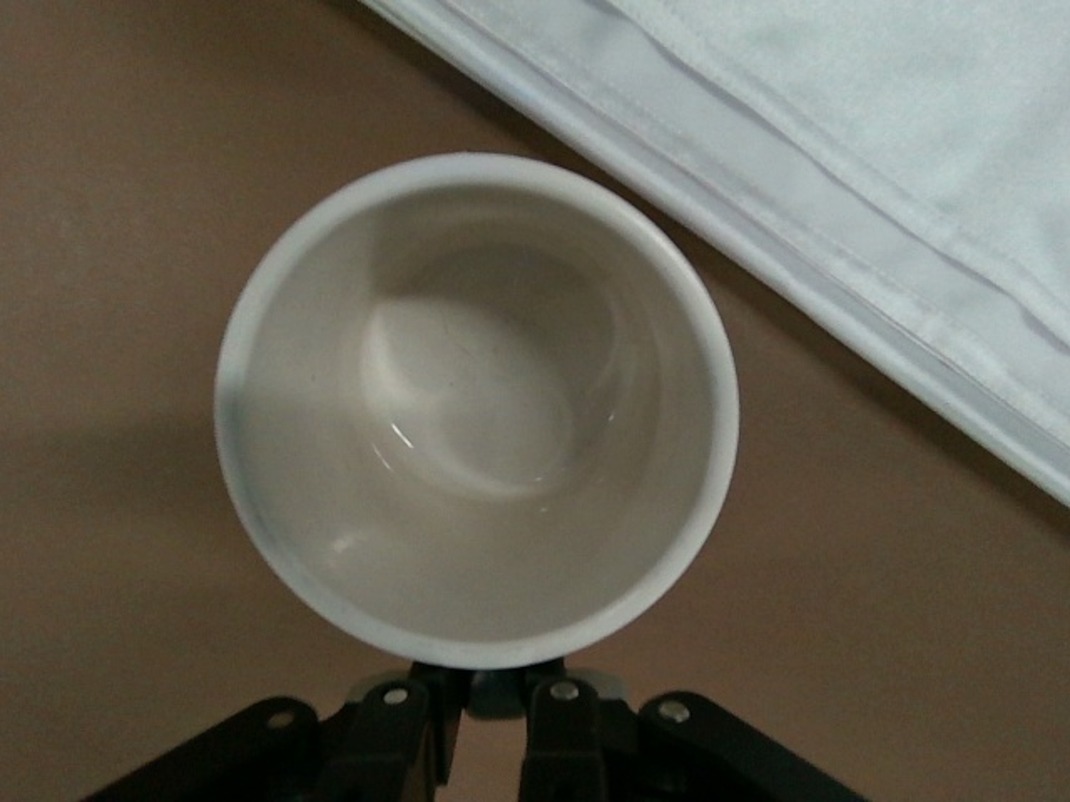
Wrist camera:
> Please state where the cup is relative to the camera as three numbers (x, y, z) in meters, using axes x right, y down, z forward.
(-0.017, 0.000, 0.179)
